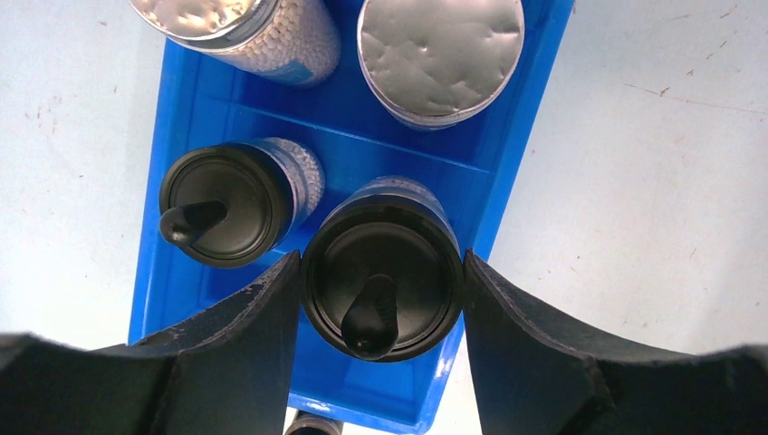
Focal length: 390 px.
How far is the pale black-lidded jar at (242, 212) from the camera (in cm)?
19.3
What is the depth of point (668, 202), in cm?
29.3
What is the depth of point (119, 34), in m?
0.28
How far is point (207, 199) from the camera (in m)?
0.19
